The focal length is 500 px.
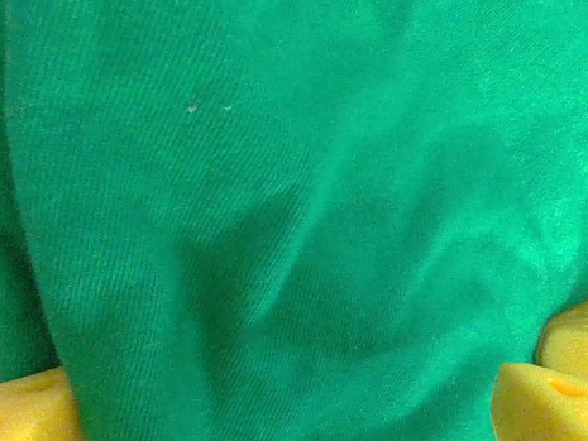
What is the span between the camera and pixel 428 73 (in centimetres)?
10.9

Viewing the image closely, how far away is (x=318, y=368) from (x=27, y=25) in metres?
0.08

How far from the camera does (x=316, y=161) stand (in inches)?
3.61

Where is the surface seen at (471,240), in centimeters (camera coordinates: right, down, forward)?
(4.6, 0.5, 12.9)

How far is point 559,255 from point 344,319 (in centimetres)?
8.9

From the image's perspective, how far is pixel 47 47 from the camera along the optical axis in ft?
0.22

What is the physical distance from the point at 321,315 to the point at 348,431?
30mm

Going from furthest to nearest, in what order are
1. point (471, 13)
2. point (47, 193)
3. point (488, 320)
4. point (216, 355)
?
point (488, 320) → point (471, 13) → point (216, 355) → point (47, 193)

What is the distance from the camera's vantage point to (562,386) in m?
0.08

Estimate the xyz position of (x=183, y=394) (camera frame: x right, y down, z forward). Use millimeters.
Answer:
(-19, 29, 84)

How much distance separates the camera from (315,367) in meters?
0.10

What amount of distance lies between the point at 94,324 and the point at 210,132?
0.111 ft

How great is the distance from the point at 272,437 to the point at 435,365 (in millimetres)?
46

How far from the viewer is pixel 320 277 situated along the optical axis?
0.327 ft

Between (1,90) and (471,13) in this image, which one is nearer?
(1,90)

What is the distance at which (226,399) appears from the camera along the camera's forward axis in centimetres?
9.0

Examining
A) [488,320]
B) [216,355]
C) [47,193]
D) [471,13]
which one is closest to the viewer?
[47,193]

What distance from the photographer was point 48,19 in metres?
0.07

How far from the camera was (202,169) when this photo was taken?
3.14 inches

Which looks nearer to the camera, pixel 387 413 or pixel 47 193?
pixel 47 193

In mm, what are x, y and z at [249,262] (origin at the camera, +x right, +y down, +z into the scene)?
(-8, 7, 88)

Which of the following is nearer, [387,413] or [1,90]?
[1,90]

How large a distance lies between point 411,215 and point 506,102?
0.131ft
